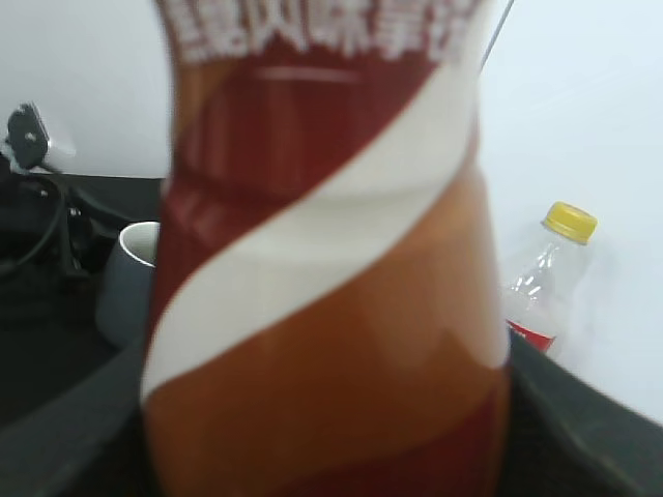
[INFO] the spot at (614, 127) depth: 33.3 centimetres
[INFO] the spot at (147, 76) camera range: 56.8 centimetres
[INFO] the spot at (616, 21) distance from viewpoint: 33.1 centimetres
[INFO] 3D distance between the spot at (147, 76) and the spot at (119, 119): 6.1 centimetres
[INFO] camera-to-spot at (564, 218) distance: 30.5 centimetres
